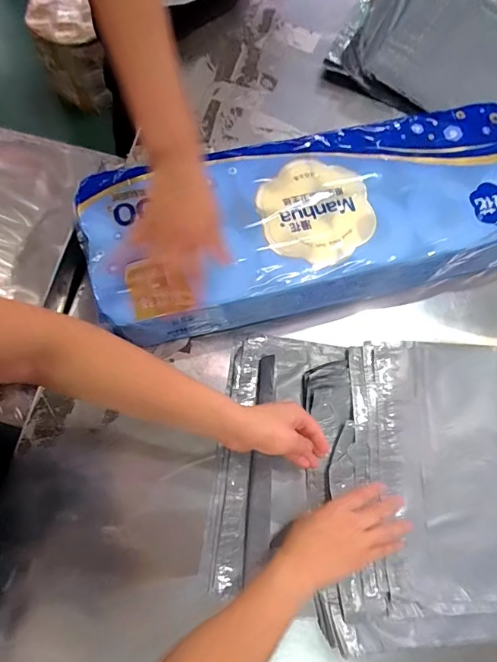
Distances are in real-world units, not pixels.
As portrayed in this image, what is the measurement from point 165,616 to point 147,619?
0.077 feet

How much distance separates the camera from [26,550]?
505 millimetres

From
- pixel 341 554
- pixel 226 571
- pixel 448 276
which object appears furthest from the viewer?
pixel 448 276

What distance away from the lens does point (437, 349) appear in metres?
0.604

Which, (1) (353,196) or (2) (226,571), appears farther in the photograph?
(1) (353,196)

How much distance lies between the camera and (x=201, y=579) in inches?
19.93

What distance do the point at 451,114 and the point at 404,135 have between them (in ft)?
0.262

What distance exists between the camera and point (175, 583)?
50.7cm

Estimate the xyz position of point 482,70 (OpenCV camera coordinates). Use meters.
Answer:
(0.406, -0.450, 0.797)

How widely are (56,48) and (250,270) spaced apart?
1210mm

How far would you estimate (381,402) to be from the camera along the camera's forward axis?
0.575 meters

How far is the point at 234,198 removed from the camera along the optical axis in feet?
1.783

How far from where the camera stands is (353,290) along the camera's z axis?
1.950ft

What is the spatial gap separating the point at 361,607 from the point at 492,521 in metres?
0.208

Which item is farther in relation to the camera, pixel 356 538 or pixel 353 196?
pixel 353 196

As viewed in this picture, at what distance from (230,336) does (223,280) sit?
0.154 metres

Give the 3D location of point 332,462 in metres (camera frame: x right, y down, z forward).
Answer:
(0.109, 0.172, 0.546)

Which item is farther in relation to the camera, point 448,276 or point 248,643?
point 448,276

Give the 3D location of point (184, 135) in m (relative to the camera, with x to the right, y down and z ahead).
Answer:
(-0.060, -0.180, 0.411)

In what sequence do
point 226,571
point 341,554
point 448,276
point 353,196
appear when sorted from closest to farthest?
1. point 341,554
2. point 226,571
3. point 353,196
4. point 448,276

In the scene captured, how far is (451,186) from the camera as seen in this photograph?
0.579 metres

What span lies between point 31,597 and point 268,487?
0.323 metres

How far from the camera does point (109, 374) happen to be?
0.358 meters
